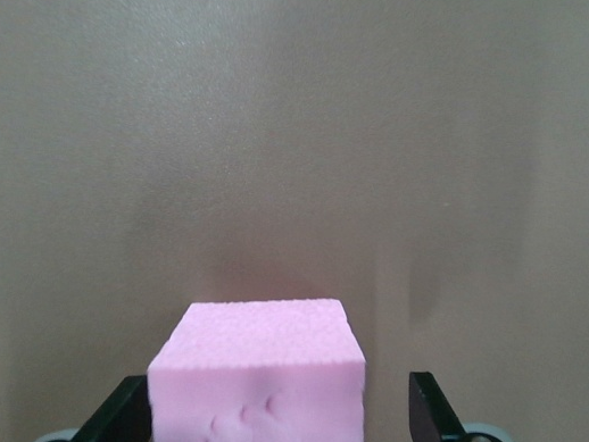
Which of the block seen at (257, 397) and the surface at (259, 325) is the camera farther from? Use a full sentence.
Of the pair the block seen at (257, 397) and the surface at (259, 325), the one farther out is the surface at (259, 325).
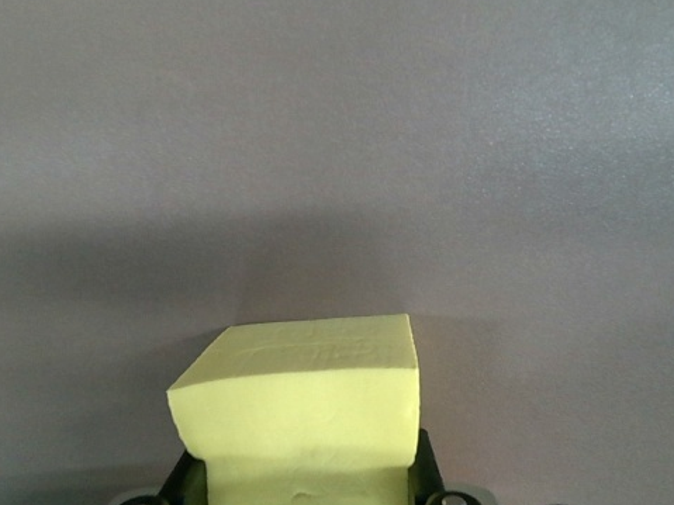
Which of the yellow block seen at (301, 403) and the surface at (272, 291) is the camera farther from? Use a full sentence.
Of the pair the yellow block seen at (301, 403) and the surface at (272, 291), the one farther out is the surface at (272, 291).
